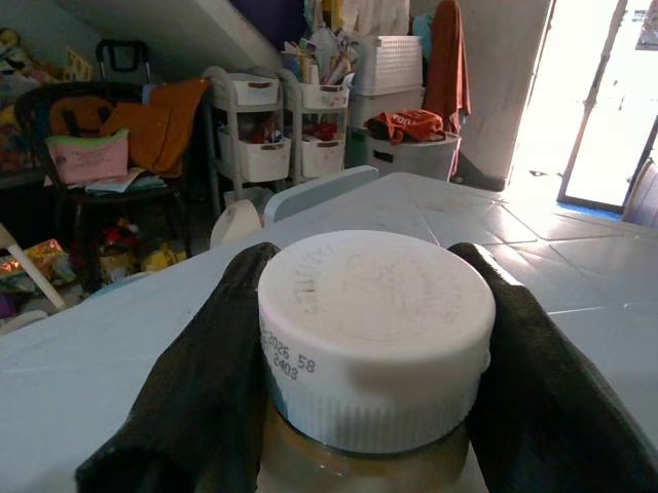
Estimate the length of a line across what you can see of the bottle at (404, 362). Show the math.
True size ≈ 3.3 cm
Endpoints: (266, 362), (487, 362)
Size in pixels = 487 - 266 = 221 px
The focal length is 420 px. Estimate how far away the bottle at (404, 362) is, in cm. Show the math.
Distance = focal length · true size / size in pixels = 420 · 3.3 / 221 = 6.3 cm
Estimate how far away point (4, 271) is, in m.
1.271
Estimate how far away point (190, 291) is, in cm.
32.4
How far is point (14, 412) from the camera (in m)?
0.217
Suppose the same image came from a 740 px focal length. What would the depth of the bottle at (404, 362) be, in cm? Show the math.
Distance = focal length · true size / size in pixels = 740 · 3.3 / 221 = 11.0 cm
